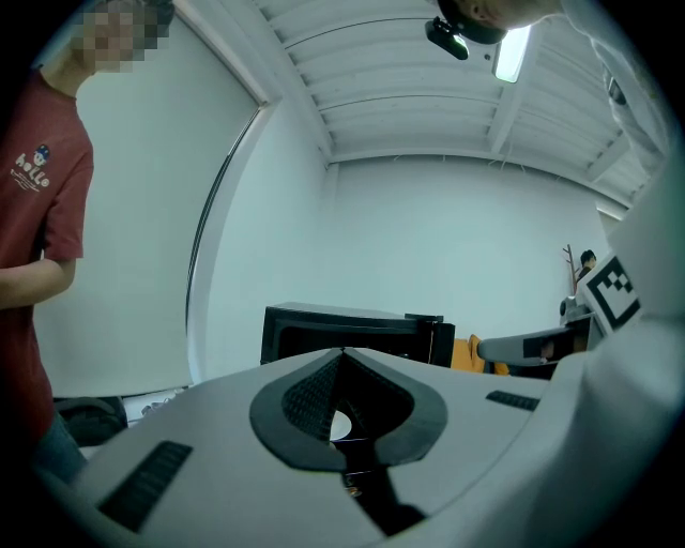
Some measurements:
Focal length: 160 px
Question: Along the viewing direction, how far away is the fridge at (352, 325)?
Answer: 0.31 m

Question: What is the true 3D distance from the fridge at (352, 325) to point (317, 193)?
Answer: 1.67 m

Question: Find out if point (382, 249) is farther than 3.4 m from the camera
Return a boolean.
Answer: false

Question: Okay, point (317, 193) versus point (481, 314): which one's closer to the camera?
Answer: point (481, 314)

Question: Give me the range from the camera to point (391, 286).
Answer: 1.45 m

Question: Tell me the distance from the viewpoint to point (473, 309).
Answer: 1.21 m

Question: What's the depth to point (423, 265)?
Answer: 1.41 m

